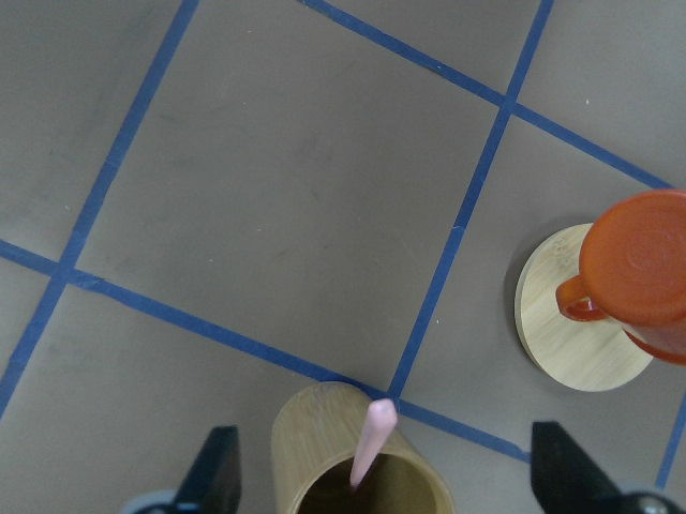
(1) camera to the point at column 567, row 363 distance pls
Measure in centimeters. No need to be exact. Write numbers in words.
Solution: thirty-seven centimetres
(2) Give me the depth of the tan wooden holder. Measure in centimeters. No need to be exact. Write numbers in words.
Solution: twenty-six centimetres
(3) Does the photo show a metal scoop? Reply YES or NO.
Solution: NO
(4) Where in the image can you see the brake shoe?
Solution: not in this picture
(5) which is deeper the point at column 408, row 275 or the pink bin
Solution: not in this picture
